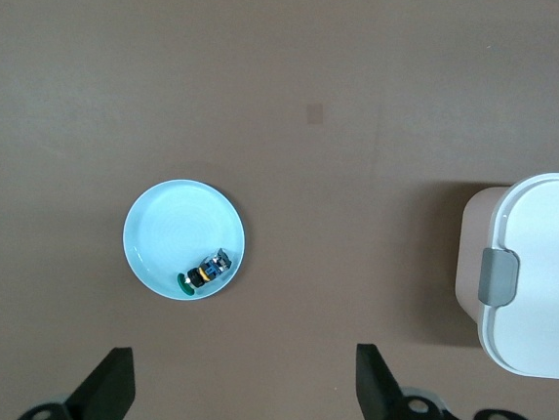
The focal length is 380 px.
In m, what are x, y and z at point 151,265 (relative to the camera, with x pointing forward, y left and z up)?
(0.578, 0.197, -0.085)

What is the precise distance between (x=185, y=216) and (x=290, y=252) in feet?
0.55

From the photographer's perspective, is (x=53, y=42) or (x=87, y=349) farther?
(x=87, y=349)

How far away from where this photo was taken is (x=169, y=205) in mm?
573

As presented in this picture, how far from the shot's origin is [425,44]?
541mm

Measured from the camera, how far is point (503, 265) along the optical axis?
1.382 ft

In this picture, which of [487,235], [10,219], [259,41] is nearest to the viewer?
[487,235]

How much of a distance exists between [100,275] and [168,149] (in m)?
0.23

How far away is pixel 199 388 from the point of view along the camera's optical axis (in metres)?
0.61

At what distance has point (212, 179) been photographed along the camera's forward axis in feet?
1.87

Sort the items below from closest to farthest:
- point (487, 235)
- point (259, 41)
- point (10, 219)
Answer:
1. point (487, 235)
2. point (259, 41)
3. point (10, 219)

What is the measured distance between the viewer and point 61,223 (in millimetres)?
582

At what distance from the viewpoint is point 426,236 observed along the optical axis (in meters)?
0.57

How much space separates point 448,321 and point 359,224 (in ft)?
0.68

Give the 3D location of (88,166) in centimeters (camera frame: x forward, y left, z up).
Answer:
(57.1, 29.3, 6.6)

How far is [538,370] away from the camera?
0.43 m

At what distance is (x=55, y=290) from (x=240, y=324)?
303mm

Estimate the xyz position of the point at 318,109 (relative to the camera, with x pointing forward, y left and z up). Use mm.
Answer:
(554, -57, 146)

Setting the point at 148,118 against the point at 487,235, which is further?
the point at 148,118

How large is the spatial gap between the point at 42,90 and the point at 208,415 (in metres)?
0.57

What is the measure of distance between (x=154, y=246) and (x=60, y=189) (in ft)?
0.56

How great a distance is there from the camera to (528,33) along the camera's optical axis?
537mm

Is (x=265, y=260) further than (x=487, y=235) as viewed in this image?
Yes
